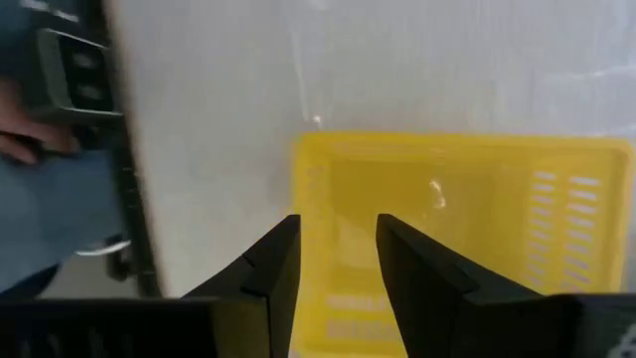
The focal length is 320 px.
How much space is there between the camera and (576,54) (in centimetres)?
18.9

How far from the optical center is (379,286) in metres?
0.21

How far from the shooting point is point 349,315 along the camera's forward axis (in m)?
0.22

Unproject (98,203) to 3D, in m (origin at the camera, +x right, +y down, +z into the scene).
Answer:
(-0.154, 0.017, 0.226)

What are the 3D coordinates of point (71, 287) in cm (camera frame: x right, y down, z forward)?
(-18.1, 8.0, 23.5)

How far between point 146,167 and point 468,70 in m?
0.22

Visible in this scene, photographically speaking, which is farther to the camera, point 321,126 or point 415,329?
point 321,126

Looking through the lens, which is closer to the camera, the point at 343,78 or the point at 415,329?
the point at 415,329

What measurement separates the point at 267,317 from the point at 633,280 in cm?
26.9

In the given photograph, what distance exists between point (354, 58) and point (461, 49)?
0.07 metres

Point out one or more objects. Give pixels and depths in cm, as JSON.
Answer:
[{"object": "yellow basket", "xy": [467, 219], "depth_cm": 20.5}]

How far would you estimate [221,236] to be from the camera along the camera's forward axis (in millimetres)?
221

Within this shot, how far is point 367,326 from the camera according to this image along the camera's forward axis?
0.715 ft

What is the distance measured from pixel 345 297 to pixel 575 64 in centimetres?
20.2

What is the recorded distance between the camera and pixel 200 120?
0.697 ft

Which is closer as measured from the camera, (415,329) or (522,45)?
(415,329)

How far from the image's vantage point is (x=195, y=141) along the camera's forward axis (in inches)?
8.45

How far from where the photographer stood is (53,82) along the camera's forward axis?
0.537ft
